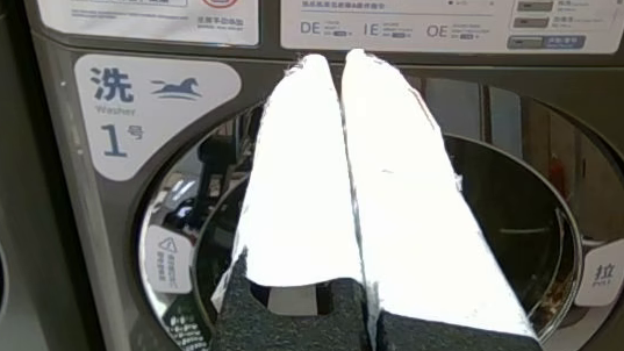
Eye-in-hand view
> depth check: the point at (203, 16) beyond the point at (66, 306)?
no
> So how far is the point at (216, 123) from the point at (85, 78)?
12.4 centimeters
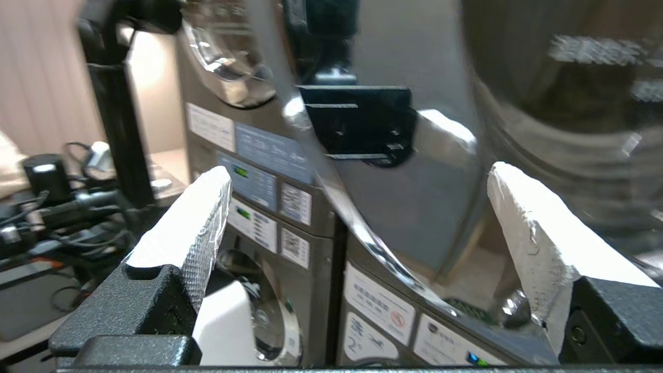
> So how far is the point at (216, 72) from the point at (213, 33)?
10.2 centimeters
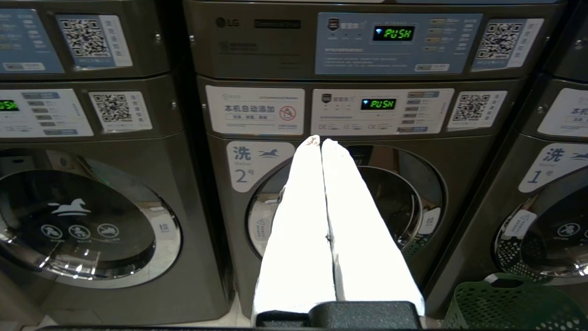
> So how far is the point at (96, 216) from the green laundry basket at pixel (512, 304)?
134.7 centimeters
